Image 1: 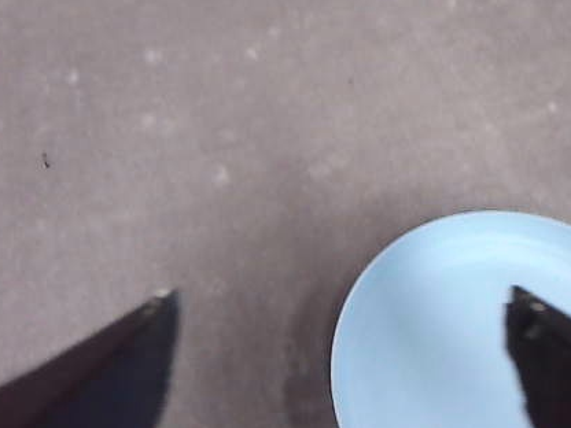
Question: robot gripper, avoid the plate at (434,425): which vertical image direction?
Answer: up

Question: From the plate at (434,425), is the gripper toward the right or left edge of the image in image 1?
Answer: left

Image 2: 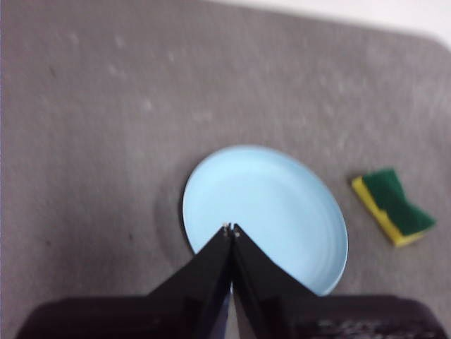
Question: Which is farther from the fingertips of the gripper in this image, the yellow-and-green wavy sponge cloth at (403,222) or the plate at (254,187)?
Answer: yellow-and-green wavy sponge cloth

